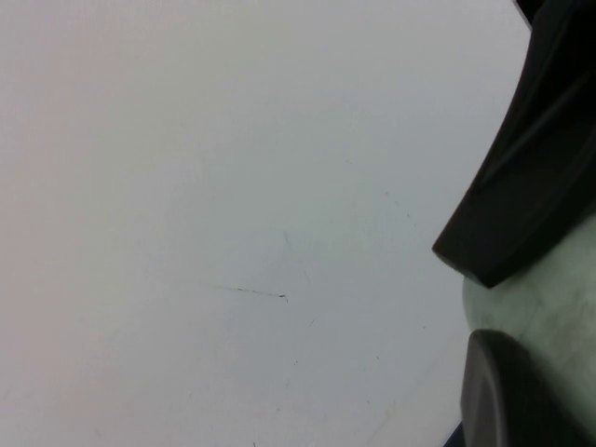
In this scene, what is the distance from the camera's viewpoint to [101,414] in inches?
18.63

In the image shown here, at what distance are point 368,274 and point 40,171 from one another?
29.2 centimetres

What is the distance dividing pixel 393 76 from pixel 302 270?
19.4cm

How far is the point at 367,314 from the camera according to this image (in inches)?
21.08

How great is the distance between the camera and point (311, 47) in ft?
1.604

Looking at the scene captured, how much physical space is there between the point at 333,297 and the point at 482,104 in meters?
0.231

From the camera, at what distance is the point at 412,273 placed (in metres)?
0.543

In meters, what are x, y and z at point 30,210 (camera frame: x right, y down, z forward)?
(-0.205, -0.014, 0.435)

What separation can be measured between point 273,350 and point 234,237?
0.111 m

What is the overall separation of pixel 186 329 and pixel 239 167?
145mm

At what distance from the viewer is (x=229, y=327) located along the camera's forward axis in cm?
49.3

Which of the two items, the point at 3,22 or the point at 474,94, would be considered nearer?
the point at 3,22

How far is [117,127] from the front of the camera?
1.466ft

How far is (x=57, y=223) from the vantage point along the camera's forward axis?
0.442 meters

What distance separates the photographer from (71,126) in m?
0.437

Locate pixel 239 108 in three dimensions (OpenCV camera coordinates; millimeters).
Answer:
(-50, -101, 476)

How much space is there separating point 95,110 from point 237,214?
138mm

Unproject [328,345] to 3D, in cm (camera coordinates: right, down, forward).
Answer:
(2.6, 10.8, 52.8)

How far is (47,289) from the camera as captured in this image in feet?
1.468
